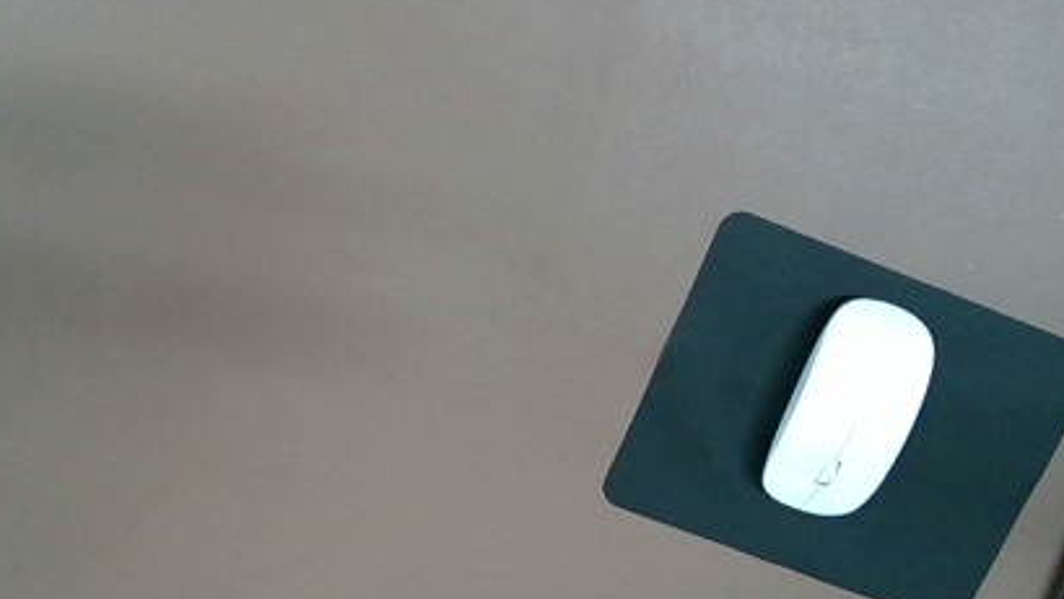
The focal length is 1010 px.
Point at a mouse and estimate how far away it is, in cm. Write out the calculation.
Pixel: (857, 398)
Edges: (808, 512), (896, 307)
Span in the image = sqrt((896 - 808)^2 + (512 - 307)^2) = 223 px
Real span ≈ 10.9 cm
Depth = focal length * real span / span in the image = 1010 * 10.9 / 223 = 49.4 cm
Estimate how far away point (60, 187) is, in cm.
48.2
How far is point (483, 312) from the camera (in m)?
0.493
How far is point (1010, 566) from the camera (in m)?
0.520
